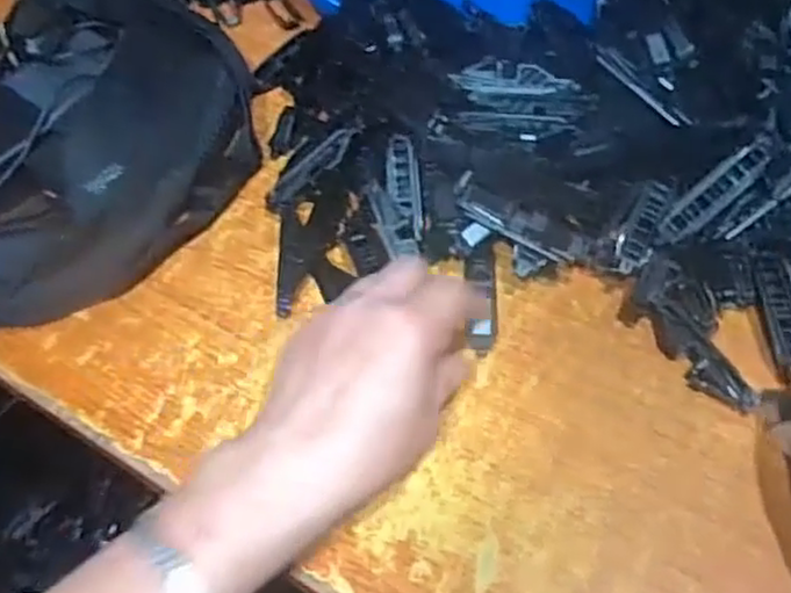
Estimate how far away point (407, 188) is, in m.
0.49
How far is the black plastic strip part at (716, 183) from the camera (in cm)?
44.6
